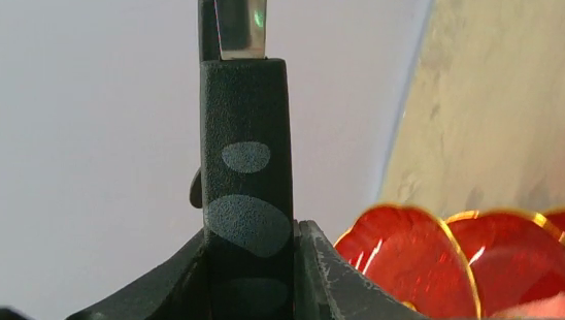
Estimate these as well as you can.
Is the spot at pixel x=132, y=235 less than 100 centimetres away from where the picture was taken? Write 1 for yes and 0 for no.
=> 1
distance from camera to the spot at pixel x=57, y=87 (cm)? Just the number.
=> 57.0
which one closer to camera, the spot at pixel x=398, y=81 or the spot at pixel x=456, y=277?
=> spot at pixel x=456, y=277
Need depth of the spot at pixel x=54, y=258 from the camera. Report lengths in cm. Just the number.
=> 58.8
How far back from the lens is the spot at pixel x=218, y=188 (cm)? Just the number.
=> 11.4
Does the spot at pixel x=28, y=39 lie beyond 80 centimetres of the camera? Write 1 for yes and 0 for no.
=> 0
